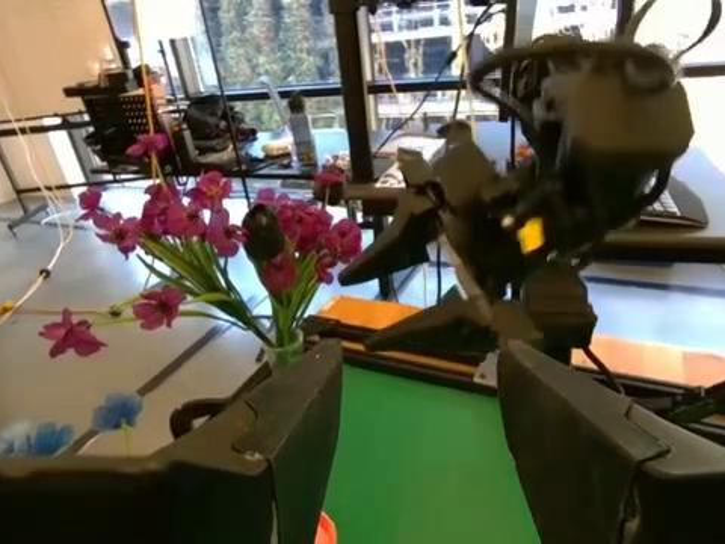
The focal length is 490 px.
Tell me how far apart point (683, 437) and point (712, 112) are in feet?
11.357

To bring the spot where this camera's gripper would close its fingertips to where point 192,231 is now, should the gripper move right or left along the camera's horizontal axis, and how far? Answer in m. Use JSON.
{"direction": "left", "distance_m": 0.142}

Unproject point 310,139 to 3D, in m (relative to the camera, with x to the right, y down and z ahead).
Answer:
(-0.224, -0.572, 2.135)

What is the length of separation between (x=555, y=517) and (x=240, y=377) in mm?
2198

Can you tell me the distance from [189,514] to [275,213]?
364 millimetres

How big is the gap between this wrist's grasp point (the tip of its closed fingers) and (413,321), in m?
0.201

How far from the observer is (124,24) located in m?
3.508

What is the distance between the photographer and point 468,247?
315mm

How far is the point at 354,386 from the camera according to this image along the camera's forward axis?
0.679 m

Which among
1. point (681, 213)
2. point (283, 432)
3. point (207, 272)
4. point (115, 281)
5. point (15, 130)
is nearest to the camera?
point (283, 432)

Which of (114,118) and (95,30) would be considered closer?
(114,118)

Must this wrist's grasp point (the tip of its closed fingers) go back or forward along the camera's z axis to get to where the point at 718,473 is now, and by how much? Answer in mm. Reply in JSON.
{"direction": "back", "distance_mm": 65}

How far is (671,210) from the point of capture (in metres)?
0.847

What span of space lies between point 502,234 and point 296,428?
10.34 inches

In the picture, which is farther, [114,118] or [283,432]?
[114,118]

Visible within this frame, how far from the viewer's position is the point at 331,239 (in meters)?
0.435

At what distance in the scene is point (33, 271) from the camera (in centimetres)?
345.2

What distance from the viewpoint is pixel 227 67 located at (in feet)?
12.347

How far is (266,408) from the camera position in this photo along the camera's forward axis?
0.071 meters

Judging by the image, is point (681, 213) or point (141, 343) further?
point (141, 343)

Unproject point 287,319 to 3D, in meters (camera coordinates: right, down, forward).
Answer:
(-0.073, 0.047, 0.482)

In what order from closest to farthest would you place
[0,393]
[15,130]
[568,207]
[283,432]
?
[283,432] → [568,207] → [0,393] → [15,130]

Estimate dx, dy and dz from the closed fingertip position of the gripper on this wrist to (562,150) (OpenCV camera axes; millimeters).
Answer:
(97, -88, 158)

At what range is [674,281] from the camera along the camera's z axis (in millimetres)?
2386

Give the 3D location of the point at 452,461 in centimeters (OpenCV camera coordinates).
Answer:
(10.1, 21.2, 54.0)

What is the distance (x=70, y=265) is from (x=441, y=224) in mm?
3772

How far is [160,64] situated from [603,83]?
13.005 feet
